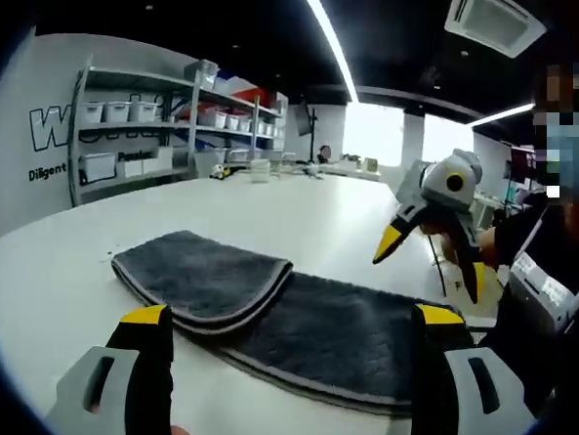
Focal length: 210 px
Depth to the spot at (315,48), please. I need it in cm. 277.1 cm
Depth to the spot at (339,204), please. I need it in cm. 79.6 cm
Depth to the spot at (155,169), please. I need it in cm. 200.0 cm
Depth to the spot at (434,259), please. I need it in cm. 38.0 cm
